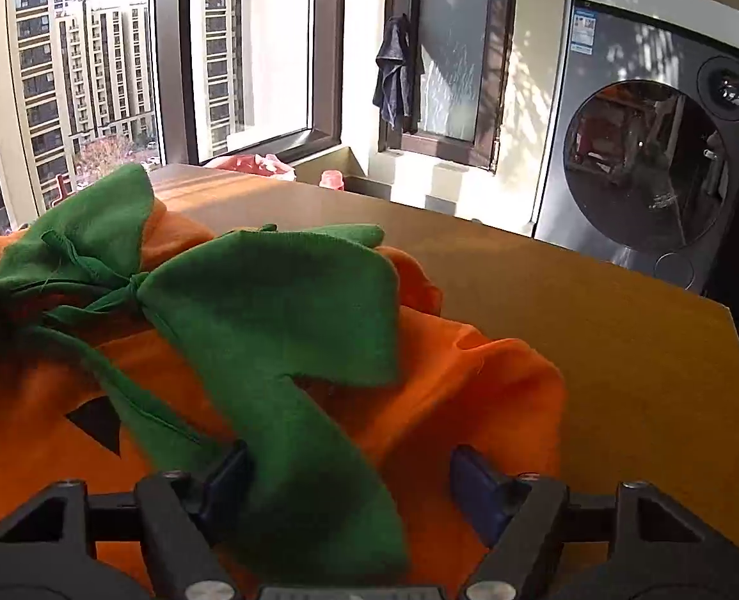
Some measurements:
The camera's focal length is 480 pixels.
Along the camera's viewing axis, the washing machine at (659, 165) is 121.7 cm out.
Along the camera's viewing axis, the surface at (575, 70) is 117.1 cm out.
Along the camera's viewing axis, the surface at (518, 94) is 158.4 cm out.
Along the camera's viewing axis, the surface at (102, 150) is 106.5 cm out.
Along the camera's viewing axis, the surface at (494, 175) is 177.7 cm out.
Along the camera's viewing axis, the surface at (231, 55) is 122.1 cm out.
